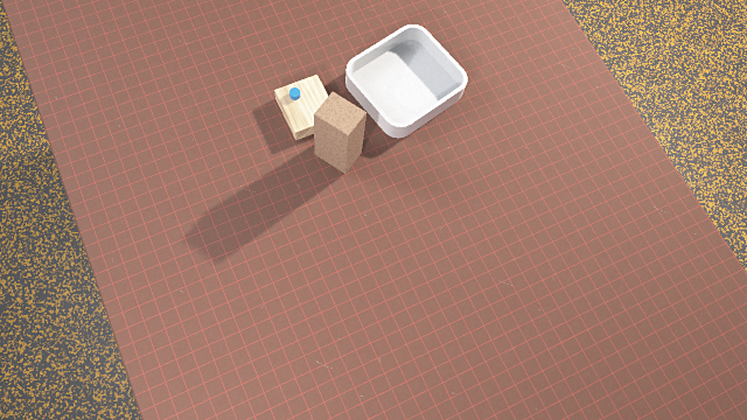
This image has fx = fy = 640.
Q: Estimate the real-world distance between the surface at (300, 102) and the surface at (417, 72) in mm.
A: 159
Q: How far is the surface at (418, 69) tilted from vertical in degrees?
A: 90
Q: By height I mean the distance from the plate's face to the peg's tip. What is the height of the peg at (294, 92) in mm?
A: 8
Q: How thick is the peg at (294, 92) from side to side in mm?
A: 13
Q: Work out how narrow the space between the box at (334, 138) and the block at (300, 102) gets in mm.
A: 9
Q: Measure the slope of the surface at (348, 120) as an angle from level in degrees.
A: 0
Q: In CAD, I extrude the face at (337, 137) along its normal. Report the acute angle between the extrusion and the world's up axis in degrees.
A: 89
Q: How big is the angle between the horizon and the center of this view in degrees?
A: 68
